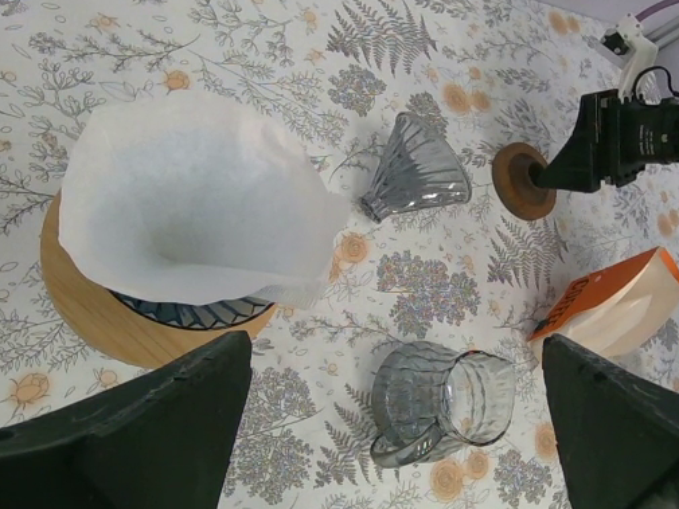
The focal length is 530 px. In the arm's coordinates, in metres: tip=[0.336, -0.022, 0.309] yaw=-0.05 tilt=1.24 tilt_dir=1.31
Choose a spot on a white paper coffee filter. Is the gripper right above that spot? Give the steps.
White paper coffee filter: at (190, 199)
Where the gripper would land: (180, 404)
Gap right in the image: about -0.041 m
Gap up in the image: about 0.083 m
Image right, in the arm's axes = (cos(yaw), sin(yaw)) = (cos(-0.05), sin(-0.05)) = (0.999, -0.050)
Image up, in the arm's axes = (-sin(yaw), cos(yaw)) = (0.050, 0.999)
Move = gap right * image right + gap up * image up = -0.041 * (0.999, -0.050) + 0.083 * (0.050, 0.999) = (-0.037, 0.085) m
Target = tip + move = (0.336, -0.022) + (-0.037, 0.085) = (0.299, 0.063) m
Distance to move = sqrt((-0.037)^2 + 0.085^2) = 0.093 m
Lined up (within 0.02 m)? 0.093 >= 0.02, so no
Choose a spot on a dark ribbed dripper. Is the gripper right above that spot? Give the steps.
Dark ribbed dripper: at (418, 176)
Where the gripper would land: (180, 404)
Gap right in the image: about 0.179 m
Gap up in the image: about 0.222 m
Image right, in the arm's axes = (cos(yaw), sin(yaw)) = (cos(-0.05), sin(-0.05)) = (0.999, -0.050)
Image up, in the arm's axes = (-sin(yaw), cos(yaw)) = (0.050, 0.999)
Move = gap right * image right + gap up * image up = 0.179 * (0.999, -0.050) + 0.222 * (0.050, 0.999) = (0.190, 0.213) m
Target = tip + move = (0.336, -0.022) + (0.190, 0.213) = (0.526, 0.191) m
Distance to move = sqrt(0.190^2 + 0.213^2) = 0.285 m
Lined up (within 0.02 m)? 0.285 >= 0.02, so no
